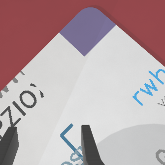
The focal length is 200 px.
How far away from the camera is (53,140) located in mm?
190

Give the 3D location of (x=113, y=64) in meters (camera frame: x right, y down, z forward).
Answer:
(0.030, -0.017, 0.195)

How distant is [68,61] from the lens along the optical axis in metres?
0.20

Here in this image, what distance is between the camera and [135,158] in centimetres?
18.1

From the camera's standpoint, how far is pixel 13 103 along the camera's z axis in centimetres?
19.9

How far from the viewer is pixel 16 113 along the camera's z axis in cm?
19.7

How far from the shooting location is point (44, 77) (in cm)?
20.0

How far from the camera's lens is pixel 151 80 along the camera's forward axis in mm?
190

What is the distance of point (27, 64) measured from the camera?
20.3 centimetres

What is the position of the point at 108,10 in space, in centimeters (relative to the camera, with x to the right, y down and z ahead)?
(2.6, -7.3, 20.6)

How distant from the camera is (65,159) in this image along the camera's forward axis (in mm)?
187
